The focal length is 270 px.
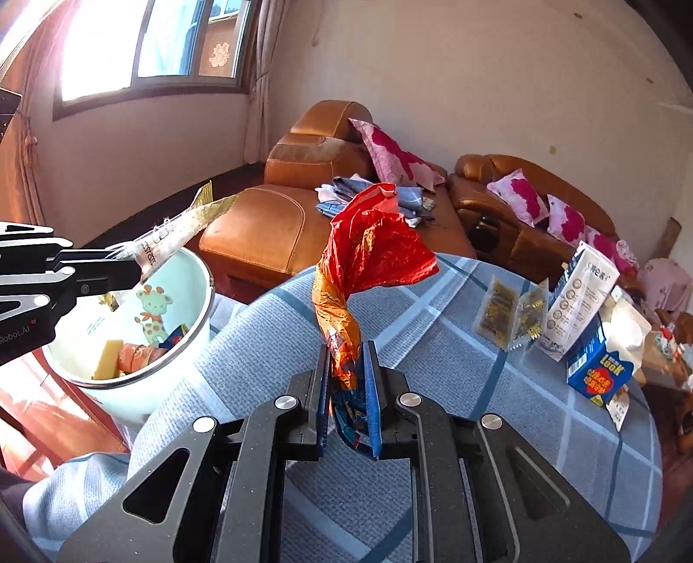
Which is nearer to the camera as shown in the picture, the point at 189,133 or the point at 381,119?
the point at 189,133

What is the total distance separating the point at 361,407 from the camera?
100 mm

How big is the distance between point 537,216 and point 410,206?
4.729ft

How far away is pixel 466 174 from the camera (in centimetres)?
192.0

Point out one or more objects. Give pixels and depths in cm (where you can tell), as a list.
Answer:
- blue checked tablecloth (433,347): 22.2 cm
- blue milk carton (600,364)
- tall white carton (581,295)

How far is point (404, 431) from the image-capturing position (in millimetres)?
69

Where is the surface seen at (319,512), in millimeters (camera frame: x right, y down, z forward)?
(-13, 125, 107)

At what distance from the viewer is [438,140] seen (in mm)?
2108

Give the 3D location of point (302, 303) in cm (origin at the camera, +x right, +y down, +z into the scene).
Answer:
(-3.4, 1.7, 22.7)

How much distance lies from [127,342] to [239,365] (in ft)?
0.952

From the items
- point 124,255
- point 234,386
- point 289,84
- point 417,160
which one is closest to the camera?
point 124,255

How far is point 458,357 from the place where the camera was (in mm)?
218

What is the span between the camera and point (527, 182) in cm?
168.1

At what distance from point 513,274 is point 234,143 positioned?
8.067ft

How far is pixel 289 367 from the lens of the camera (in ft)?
0.582

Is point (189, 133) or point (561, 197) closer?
point (189, 133)

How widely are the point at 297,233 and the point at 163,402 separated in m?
0.749

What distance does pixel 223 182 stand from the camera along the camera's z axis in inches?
82.27
